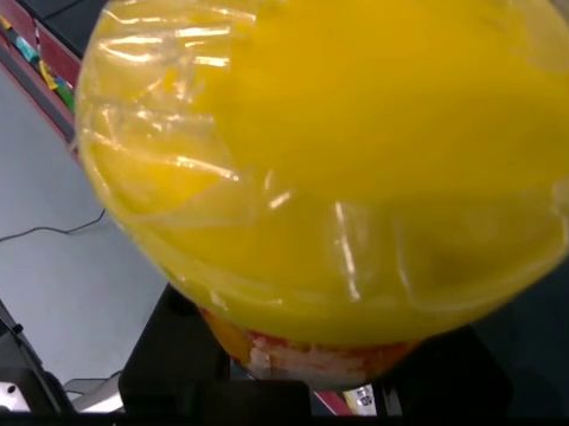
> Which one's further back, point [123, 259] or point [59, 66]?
point [123, 259]
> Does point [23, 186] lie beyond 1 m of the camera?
yes
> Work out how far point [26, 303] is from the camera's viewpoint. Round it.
~1.2 m
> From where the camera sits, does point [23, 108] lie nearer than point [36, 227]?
no
